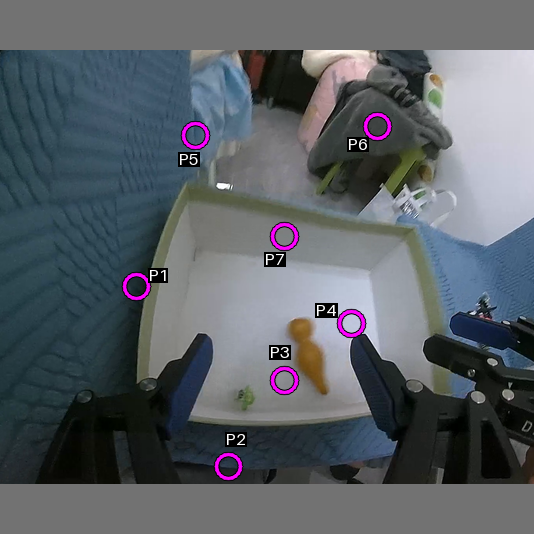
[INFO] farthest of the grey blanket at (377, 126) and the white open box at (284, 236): The grey blanket.
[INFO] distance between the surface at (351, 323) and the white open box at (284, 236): 5.2 inches.
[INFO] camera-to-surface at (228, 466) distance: 6.7 inches.
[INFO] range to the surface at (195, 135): 12.0 inches.
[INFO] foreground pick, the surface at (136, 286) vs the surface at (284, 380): The surface at (136, 286).
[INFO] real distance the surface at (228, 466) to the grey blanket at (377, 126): 33.9 inches.
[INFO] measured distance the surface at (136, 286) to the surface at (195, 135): 10.0 inches.
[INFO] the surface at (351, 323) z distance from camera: 10.7 inches.
